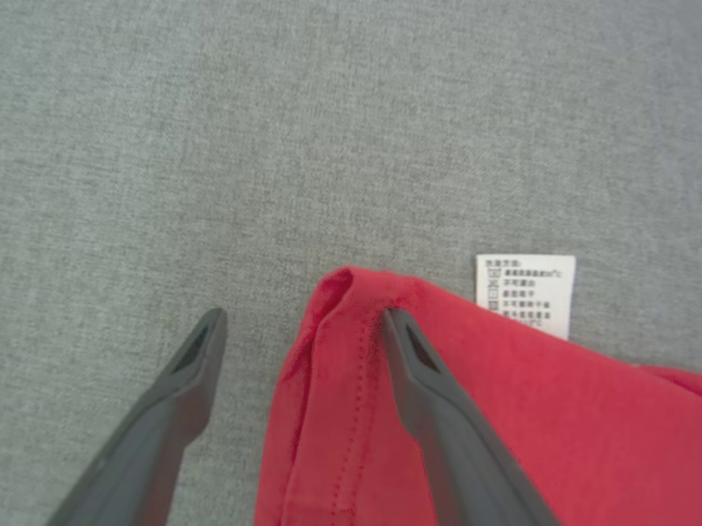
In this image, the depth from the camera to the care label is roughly one hundred two millimetres.
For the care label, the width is eighteen millimetres.
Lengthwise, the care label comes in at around twenty-six millimetres.
